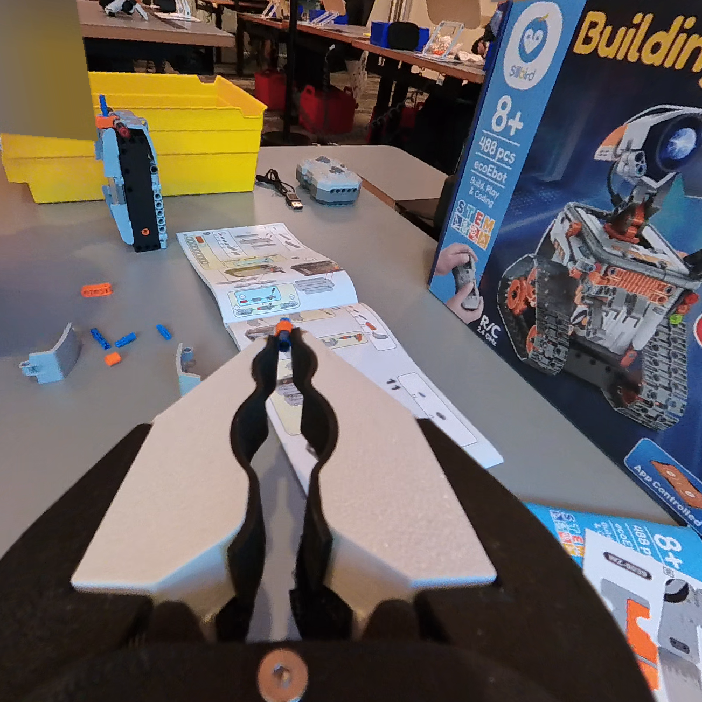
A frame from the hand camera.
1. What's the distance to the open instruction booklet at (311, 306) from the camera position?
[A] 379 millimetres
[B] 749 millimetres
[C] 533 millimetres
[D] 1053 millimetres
[A]
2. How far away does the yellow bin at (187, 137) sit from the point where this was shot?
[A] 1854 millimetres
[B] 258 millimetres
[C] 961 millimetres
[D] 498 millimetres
[D]
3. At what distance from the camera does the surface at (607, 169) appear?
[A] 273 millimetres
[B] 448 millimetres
[A]
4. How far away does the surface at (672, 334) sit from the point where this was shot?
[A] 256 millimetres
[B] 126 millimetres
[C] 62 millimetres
[A]
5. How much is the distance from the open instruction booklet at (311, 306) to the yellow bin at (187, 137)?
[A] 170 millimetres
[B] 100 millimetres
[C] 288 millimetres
[C]
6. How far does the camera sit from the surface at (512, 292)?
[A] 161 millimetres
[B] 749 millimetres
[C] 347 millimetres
[C]
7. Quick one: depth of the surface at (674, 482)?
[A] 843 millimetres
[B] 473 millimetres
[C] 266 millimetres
[C]
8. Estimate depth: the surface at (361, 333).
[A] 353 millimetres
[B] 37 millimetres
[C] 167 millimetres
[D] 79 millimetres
[A]
